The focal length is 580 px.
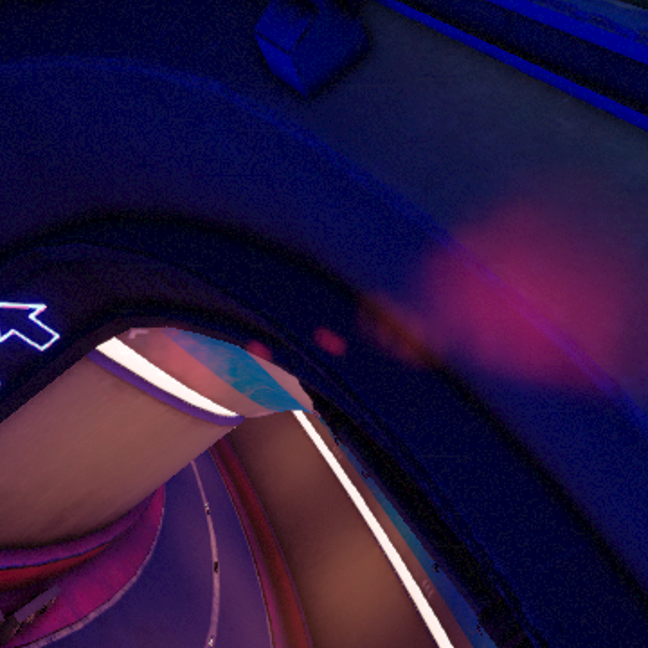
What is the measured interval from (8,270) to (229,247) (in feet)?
13.2

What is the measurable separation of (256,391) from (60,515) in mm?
6812

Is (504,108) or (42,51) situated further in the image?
(42,51)

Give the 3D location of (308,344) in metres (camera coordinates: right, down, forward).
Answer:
(-0.18, 0.23, 6.11)

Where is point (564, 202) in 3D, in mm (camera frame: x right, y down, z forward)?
(1166, -589, 2930)

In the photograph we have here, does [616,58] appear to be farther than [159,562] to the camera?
No

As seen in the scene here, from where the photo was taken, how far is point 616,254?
8.87 feet

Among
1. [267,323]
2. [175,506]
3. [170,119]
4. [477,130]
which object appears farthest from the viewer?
[175,506]

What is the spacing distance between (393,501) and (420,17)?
609cm

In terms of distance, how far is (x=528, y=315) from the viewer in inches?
108

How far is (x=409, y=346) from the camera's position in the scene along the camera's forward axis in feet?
18.8

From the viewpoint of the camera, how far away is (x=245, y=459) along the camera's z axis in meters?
50.5

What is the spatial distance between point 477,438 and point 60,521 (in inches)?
601

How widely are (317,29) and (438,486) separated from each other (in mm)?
3628

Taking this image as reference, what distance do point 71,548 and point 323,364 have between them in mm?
16415

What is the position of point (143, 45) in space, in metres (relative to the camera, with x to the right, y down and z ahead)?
(-1.62, -2.46, 5.13)

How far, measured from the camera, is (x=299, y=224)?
567 cm

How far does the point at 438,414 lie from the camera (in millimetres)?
5278

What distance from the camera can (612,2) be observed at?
236cm

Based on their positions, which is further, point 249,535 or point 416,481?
point 249,535

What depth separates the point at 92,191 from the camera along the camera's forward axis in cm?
786

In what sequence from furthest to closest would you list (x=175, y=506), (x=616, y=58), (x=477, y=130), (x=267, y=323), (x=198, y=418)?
(x=175, y=506) > (x=198, y=418) > (x=267, y=323) > (x=477, y=130) > (x=616, y=58)

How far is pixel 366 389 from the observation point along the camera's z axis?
563 centimetres
